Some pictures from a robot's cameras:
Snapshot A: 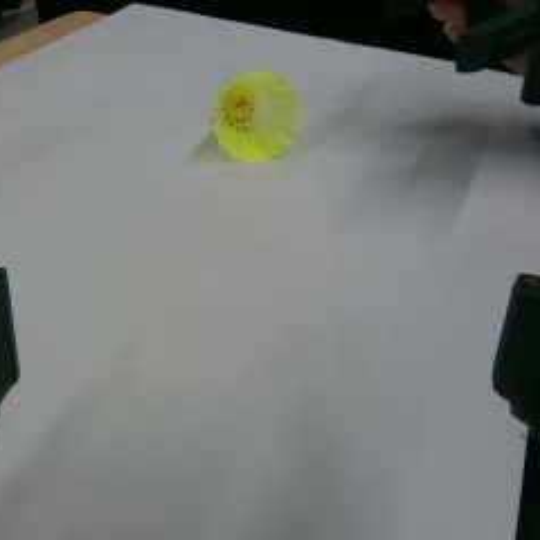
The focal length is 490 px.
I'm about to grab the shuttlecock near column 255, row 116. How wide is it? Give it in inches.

That'd be about 2.5 inches.

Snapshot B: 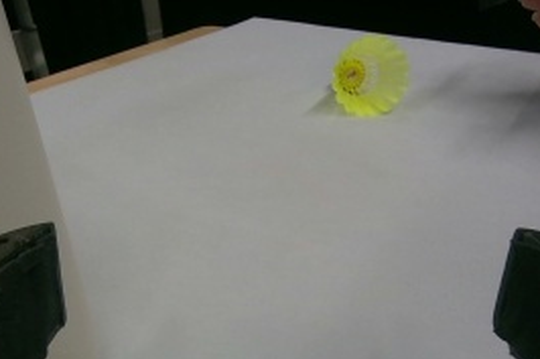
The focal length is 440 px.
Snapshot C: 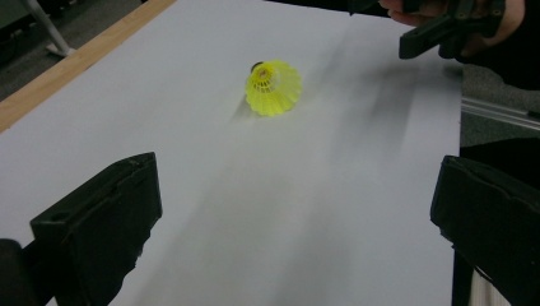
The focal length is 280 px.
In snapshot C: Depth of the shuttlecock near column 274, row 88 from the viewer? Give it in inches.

It's 12.6 inches away.

